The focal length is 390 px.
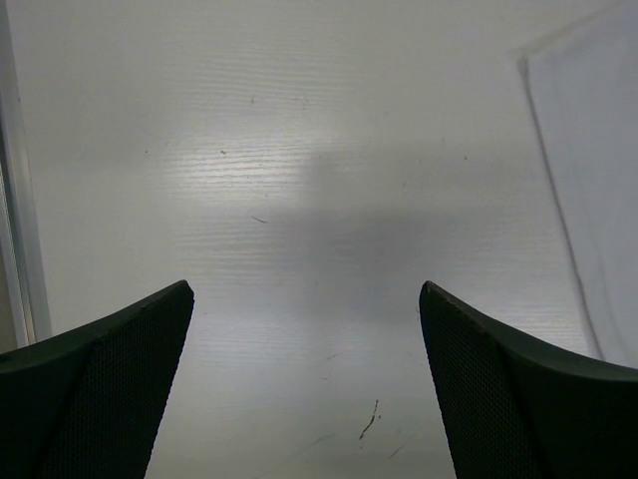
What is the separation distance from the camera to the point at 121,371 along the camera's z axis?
0.315 feet

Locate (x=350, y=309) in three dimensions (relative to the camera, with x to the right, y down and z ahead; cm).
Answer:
(2.5, 5.4, 31.9)

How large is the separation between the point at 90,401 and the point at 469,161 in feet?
0.94

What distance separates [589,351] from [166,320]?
0.35 m

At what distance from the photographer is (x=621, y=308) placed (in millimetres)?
318

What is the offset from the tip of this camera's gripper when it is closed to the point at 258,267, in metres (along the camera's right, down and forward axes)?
(-0.042, 0.003, 0.164)

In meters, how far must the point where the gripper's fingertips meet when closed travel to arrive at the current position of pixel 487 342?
0.08

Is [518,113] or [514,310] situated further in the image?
[514,310]

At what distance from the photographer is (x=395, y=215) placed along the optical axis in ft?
1.00

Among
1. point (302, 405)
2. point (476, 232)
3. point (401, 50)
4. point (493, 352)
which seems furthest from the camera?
point (302, 405)

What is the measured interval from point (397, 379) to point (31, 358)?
11.62 inches

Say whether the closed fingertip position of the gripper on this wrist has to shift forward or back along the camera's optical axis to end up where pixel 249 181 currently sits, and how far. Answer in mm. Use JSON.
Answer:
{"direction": "forward", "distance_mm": 153}

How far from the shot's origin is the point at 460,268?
0.31 metres

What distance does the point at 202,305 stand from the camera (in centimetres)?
31.9

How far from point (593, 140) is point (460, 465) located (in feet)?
0.96

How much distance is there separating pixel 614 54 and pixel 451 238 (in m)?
0.18

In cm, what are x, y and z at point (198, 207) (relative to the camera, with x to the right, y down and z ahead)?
(-9.4, -2.8, 30.6)

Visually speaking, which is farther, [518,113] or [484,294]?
[484,294]

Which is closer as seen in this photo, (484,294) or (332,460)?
(484,294)

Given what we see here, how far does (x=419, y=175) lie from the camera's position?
0.988 feet

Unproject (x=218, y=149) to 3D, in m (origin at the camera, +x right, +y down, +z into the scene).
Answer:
(-0.076, -0.072, 0.298)

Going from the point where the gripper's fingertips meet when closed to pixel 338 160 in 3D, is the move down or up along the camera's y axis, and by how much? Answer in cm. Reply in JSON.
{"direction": "up", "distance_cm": 8.0}

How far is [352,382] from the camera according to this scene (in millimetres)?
329

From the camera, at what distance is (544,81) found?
0.29 m

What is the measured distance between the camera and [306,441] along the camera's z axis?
0.34m

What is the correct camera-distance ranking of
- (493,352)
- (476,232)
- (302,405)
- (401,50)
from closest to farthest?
(493,352) → (401,50) → (476,232) → (302,405)

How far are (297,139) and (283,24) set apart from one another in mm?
83
